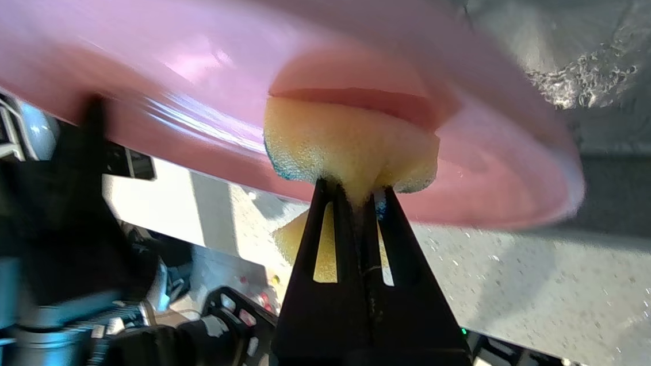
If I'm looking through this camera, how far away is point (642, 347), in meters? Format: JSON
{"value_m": 0.244}
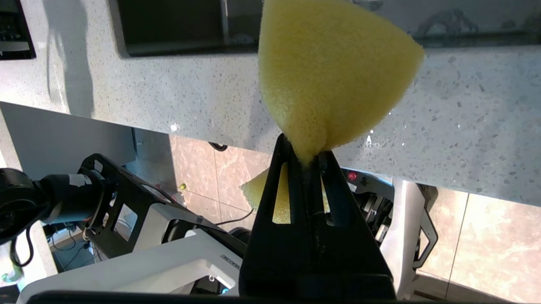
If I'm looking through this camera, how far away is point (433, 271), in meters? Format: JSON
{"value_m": 1.087}
